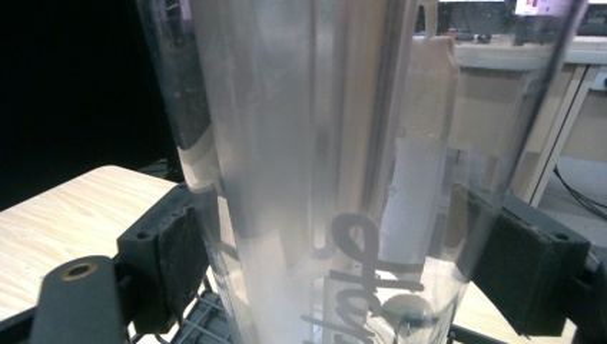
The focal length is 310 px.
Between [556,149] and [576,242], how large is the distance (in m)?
1.526

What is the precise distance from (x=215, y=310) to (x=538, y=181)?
59.48 inches

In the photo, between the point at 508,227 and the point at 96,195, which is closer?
the point at 508,227

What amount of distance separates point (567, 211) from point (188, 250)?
1.952 m

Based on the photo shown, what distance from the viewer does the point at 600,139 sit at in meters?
1.186

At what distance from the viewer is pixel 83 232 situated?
0.393m

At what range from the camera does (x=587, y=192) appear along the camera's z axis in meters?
1.588

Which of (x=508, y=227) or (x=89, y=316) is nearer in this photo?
(x=89, y=316)

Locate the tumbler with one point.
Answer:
(315,164)

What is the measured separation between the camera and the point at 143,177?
513mm

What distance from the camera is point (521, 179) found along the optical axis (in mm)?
1421

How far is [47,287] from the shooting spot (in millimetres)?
55

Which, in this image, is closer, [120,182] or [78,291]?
[78,291]

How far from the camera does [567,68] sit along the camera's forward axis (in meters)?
1.127

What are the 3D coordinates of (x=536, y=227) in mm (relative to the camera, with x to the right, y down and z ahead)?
(51, 12, 68)

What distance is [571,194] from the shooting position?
161.2 centimetres

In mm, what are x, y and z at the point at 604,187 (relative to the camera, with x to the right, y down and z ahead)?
(1586, 80, 1626)

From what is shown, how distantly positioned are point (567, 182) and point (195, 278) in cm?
214.9
